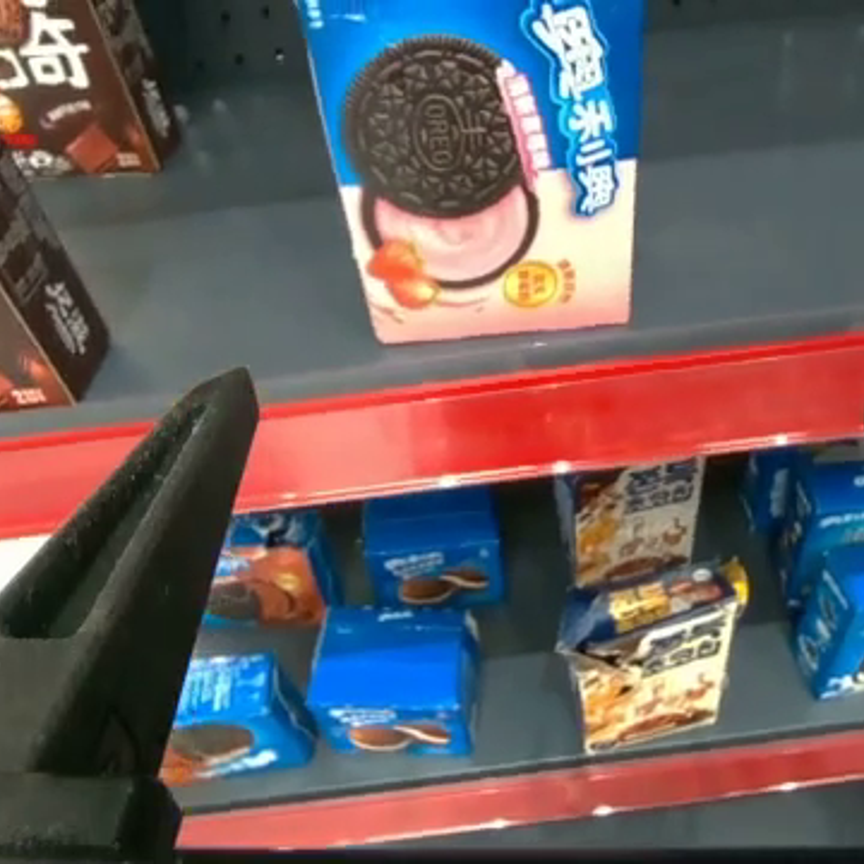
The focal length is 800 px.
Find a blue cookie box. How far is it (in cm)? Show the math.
Location: (394, 663)
Edges: (313, 679), (476, 683)
Apparent size = √((476 − 313)² + (683 − 679)²) = 163 px
Physical size ≈ 11.2 cm
Distance = focal length × physical size / apparent size = 800 × 11.2 / 163 = 55.0 cm
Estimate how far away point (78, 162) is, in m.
0.393
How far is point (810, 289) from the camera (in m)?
0.283
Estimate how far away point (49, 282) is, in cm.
26.8
